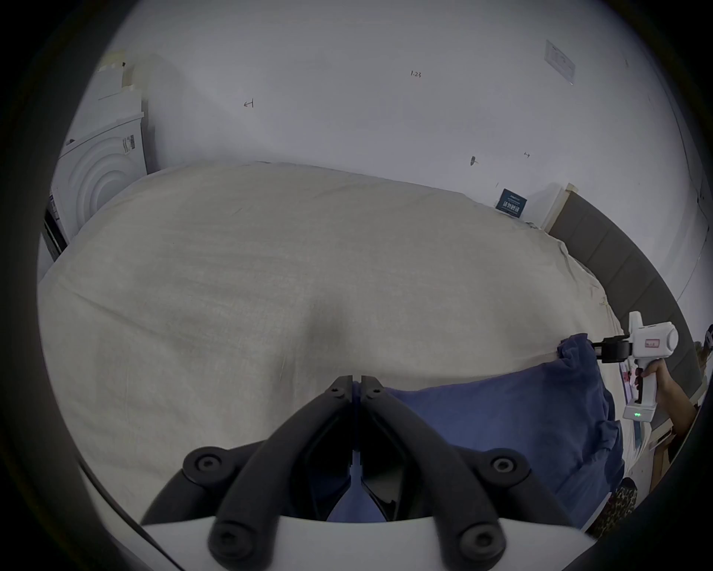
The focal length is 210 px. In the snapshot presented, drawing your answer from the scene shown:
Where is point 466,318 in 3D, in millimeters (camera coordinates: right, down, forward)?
(165, 48, 286)

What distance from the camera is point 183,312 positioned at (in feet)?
0.676

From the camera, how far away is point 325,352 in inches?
8.49

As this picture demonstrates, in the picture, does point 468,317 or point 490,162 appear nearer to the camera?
point 468,317

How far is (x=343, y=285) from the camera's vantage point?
0.287m

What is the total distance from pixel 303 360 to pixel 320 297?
0.088 metres

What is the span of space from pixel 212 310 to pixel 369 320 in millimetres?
196

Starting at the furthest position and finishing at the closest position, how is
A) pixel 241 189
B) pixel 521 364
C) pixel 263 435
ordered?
pixel 241 189 → pixel 521 364 → pixel 263 435

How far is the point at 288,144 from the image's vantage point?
719mm

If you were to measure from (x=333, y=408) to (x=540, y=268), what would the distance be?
69.4 centimetres

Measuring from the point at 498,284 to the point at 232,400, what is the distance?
0.470 m

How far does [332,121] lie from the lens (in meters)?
0.657

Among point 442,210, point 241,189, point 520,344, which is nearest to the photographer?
point 520,344

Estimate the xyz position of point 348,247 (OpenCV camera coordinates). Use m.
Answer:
(-0.015, -0.066, 0.352)

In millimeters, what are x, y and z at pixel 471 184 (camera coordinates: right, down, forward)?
(522, -467, 802)

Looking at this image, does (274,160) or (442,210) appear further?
(274,160)

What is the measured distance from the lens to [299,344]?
0.711 feet

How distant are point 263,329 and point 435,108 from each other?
0.930 meters

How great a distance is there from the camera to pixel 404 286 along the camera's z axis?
30.8cm

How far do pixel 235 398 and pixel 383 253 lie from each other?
30.2 centimetres

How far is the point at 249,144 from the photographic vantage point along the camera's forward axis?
2.307 feet

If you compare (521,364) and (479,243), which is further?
(479,243)

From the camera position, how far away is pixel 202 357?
0.585 ft
